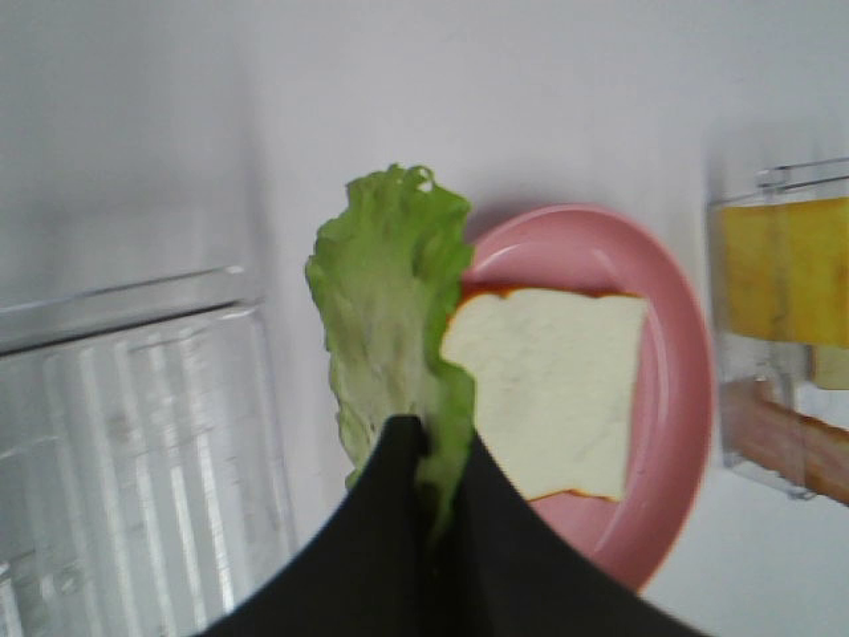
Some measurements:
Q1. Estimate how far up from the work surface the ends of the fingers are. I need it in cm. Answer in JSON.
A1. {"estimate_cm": 16.0}

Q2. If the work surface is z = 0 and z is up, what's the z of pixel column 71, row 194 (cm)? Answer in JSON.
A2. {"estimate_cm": 0.0}

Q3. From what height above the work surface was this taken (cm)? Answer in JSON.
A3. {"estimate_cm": 26.1}

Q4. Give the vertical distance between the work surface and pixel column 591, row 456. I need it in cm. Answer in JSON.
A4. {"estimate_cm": 2.7}

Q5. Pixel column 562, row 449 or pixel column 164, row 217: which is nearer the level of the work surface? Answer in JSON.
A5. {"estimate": "pixel column 164, row 217"}

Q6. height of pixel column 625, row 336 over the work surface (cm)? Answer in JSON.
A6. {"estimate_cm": 2.5}

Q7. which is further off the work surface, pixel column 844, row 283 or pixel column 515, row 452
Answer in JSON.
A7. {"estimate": "pixel column 844, row 283"}

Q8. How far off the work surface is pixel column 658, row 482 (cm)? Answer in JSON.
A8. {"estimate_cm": 1.8}

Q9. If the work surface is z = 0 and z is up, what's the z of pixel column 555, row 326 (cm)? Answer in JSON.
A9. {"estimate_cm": 2.6}

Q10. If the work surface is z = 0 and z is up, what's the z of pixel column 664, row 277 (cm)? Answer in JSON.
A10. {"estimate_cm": 2.8}

